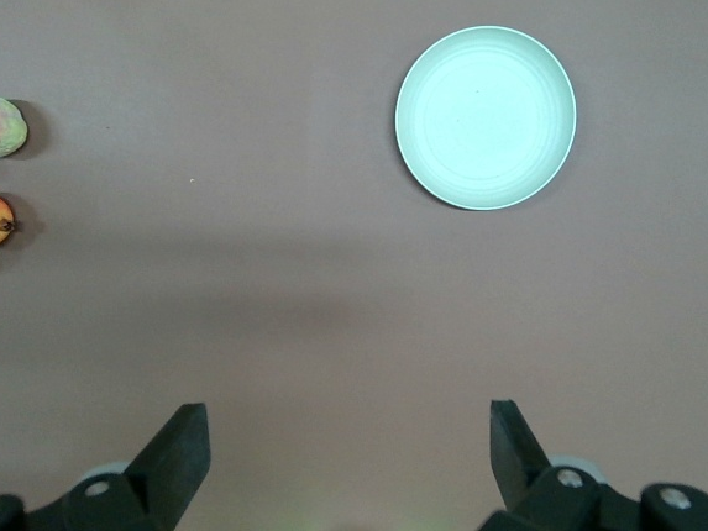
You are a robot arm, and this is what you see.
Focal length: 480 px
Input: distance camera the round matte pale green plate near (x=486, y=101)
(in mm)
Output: Roughly 604 mm.
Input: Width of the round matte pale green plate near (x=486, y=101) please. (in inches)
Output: Roughly 9 in.
